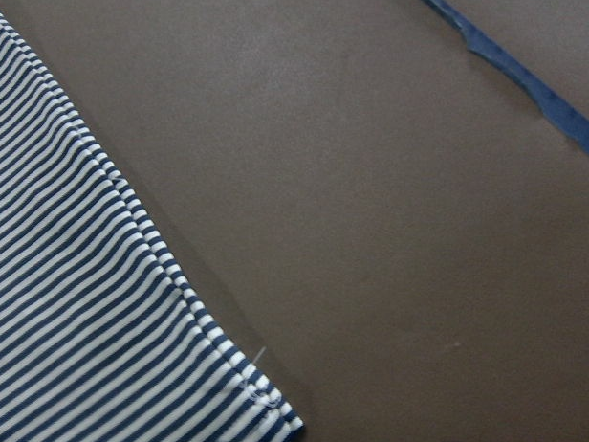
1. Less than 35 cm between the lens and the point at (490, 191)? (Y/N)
Y.
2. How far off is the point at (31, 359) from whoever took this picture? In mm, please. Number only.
190
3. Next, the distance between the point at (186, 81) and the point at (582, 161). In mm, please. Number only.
174
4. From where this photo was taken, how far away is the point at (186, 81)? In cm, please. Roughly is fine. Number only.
21
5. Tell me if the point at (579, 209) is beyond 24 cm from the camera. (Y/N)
N.
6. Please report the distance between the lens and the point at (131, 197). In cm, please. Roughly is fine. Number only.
20
